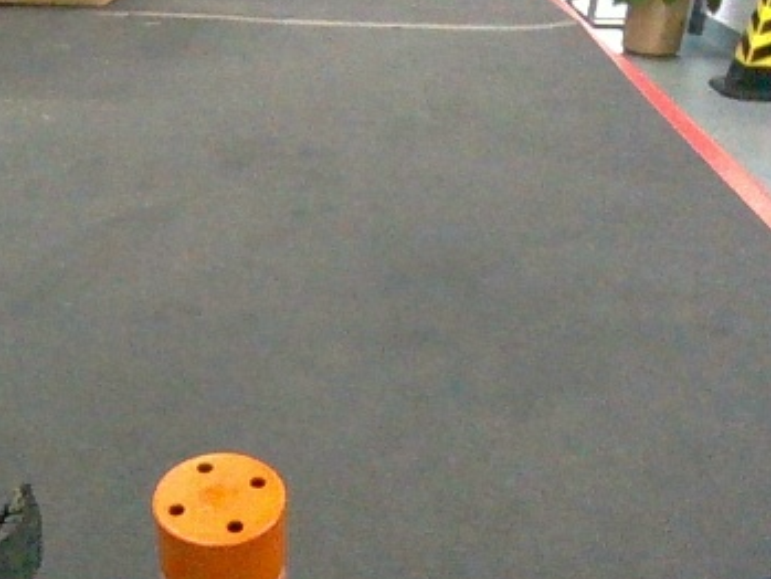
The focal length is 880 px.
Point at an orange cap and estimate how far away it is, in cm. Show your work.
Location: (222, 571)
Endpoints: (162, 573), (286, 573)
Apparent size = 286 - 162 = 124 px
Actual size ≈ 4.3 cm
Distance = focal length × actual size / apparent size = 880 × 4.3 / 124 = 30.5 cm
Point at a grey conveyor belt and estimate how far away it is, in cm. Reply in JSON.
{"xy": [301, 206], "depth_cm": 73.4}
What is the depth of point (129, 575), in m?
0.375
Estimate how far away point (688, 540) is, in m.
0.399
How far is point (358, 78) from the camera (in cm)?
107.3
